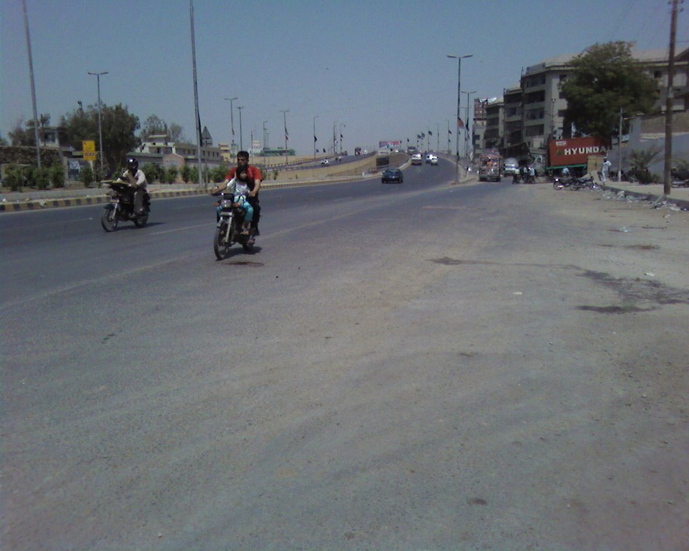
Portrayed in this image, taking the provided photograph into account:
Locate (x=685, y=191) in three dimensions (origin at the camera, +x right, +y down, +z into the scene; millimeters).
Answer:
(15230, -3751, 30391)

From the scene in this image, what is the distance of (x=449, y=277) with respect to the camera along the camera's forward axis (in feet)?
33.4

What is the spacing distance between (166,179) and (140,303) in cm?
4765

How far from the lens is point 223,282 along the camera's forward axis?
31.6 feet

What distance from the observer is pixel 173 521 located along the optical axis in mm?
3414

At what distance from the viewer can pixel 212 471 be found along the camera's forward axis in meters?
3.91

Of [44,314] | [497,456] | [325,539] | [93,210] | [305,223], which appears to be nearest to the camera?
[325,539]

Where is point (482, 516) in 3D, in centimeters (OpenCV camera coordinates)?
(70, 123, 347)

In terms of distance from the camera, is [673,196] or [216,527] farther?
[673,196]

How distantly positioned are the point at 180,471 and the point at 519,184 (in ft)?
173

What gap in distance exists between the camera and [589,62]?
2785 inches

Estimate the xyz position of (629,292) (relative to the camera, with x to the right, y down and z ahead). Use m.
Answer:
(3.77, 0.22, 9.02)

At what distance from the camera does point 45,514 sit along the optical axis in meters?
3.48

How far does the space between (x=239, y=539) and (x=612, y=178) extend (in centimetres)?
5179

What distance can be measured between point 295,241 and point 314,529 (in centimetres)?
1135

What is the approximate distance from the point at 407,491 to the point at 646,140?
52700 millimetres

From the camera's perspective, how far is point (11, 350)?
623 centimetres

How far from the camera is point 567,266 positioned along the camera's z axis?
11.1 meters

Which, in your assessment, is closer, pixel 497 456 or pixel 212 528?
pixel 212 528

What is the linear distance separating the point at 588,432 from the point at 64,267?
9175 millimetres

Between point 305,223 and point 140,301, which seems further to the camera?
point 305,223

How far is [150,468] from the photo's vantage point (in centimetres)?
395

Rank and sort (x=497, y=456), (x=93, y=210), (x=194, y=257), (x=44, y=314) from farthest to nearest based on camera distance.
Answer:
(x=93, y=210)
(x=194, y=257)
(x=44, y=314)
(x=497, y=456)
